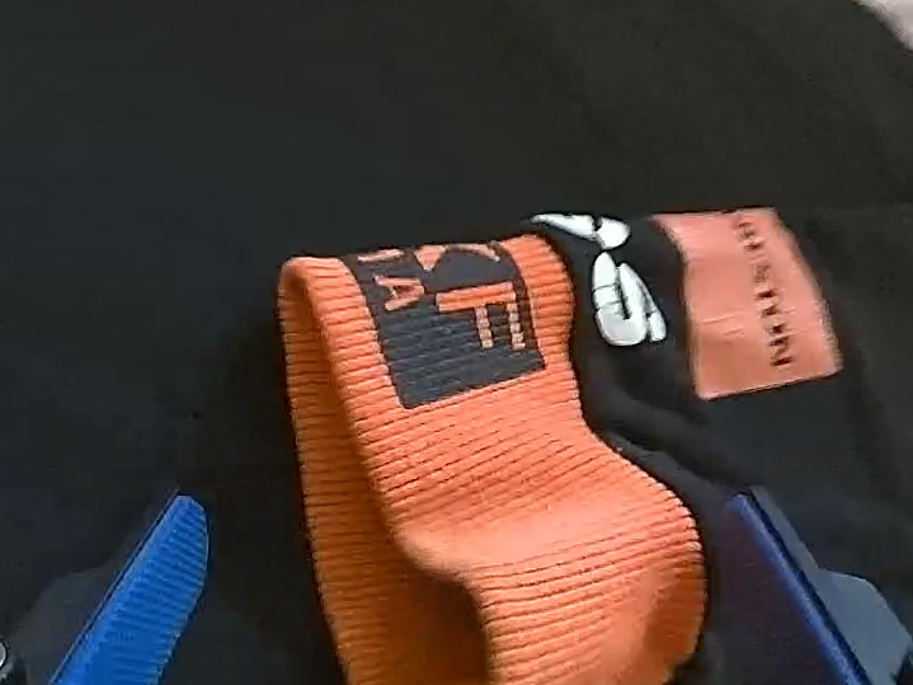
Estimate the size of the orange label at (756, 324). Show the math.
Physical size ≈ 4.0 cm
Opposite edges: (730, 213), (771, 389)
Size in the image = √((771 − 730)² + (389 − 213)²) = 181 px
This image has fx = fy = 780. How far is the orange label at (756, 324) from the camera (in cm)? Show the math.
Depth = focal length × physical size ÷ size in the image = 780 × 4.0 ÷ 181 = 17.2 cm
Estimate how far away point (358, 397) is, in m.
0.111
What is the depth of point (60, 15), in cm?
12.2
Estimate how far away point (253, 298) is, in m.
0.123
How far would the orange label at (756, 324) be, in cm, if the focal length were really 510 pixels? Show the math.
Depth = focal length × physical size ÷ size in the image = 510 × 4.0 ÷ 181 = 11.3 cm
